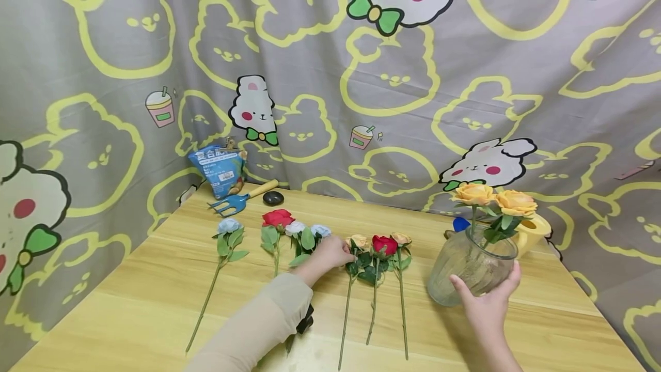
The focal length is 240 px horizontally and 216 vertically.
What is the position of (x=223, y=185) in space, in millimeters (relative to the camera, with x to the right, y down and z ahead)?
(-287, -4, 643)

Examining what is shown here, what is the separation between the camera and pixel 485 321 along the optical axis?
365 millimetres

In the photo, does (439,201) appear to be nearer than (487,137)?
No

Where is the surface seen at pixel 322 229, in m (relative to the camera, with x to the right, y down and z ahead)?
(-0.019, 0.111, 0.562)

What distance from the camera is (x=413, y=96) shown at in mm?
517

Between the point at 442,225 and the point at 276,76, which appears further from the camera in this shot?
the point at 442,225

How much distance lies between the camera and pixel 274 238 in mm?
541

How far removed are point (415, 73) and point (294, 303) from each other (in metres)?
0.518

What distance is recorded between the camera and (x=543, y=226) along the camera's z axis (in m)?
0.555

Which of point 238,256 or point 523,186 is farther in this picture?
point 523,186

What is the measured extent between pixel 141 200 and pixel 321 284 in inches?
16.78

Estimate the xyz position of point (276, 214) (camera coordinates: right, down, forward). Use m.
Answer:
(-0.128, 0.072, 0.570)

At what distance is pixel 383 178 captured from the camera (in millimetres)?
662

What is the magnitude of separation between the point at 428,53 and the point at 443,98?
0.108 meters

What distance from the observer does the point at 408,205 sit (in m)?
0.725

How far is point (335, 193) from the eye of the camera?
28.76 inches

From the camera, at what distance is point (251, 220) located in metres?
0.617

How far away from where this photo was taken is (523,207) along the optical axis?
353mm

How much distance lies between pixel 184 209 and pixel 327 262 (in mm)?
428

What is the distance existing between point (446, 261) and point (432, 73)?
0.406 metres

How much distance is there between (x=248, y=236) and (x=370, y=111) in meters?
0.432

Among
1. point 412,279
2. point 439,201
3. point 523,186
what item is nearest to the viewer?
point 412,279

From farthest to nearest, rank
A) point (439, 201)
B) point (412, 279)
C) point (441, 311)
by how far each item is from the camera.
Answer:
point (439, 201)
point (412, 279)
point (441, 311)
